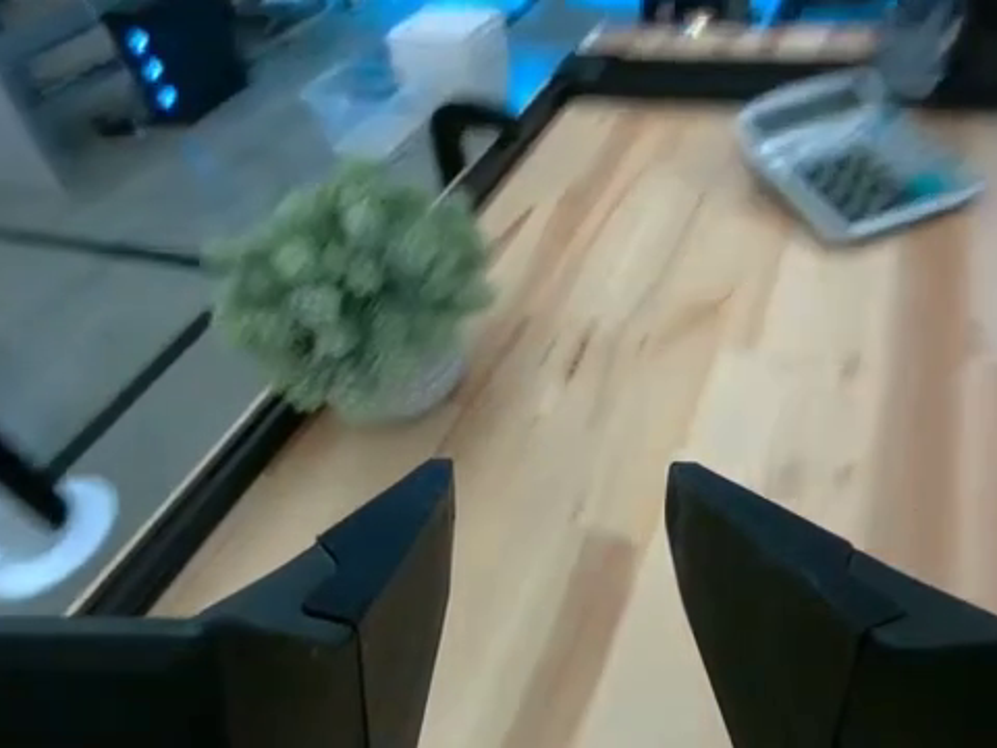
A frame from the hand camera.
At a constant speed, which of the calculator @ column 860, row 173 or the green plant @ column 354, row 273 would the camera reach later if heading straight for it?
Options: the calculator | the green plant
the calculator
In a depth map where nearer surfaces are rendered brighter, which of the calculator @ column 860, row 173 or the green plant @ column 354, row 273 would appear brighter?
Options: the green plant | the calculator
the green plant
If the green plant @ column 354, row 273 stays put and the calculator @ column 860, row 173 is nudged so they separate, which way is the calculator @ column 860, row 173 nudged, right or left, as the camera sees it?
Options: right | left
right
